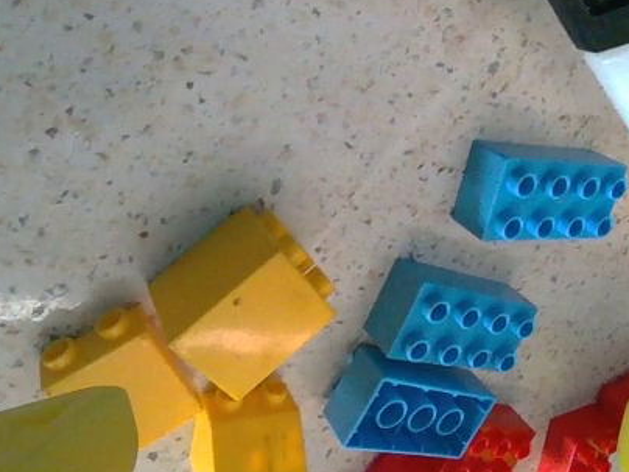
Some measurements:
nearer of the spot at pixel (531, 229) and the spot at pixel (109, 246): The spot at pixel (109, 246).
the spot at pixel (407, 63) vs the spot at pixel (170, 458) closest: The spot at pixel (407, 63).
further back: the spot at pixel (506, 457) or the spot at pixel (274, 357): The spot at pixel (506, 457).
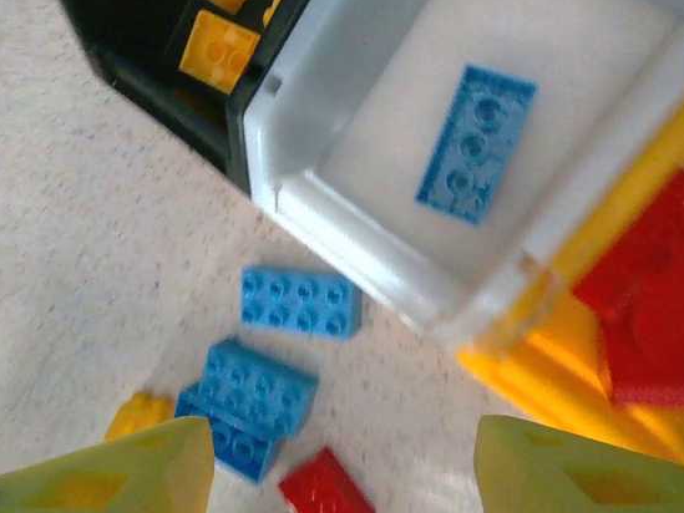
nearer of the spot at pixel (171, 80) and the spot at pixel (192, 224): The spot at pixel (171, 80).
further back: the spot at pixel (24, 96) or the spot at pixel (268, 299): The spot at pixel (24, 96).
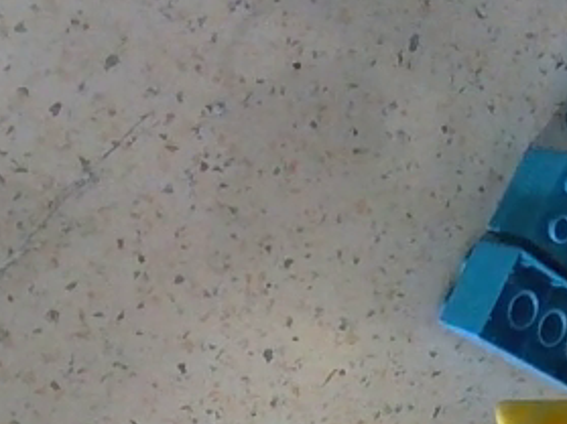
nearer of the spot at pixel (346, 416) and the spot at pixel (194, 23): The spot at pixel (194, 23).
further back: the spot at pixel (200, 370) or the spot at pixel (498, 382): The spot at pixel (498, 382).
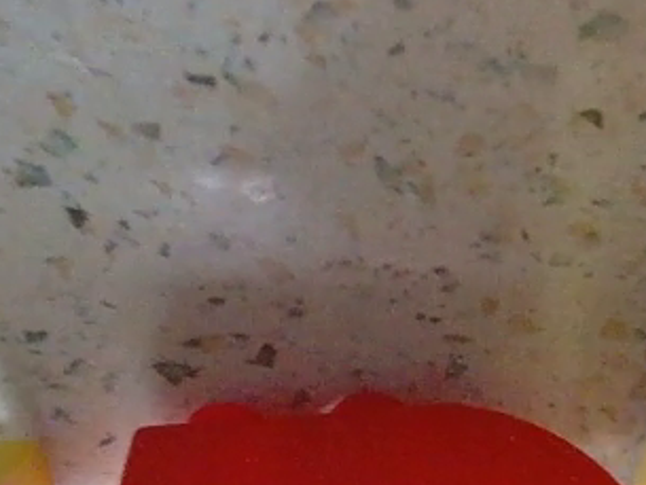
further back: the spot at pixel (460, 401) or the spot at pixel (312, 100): The spot at pixel (460, 401).
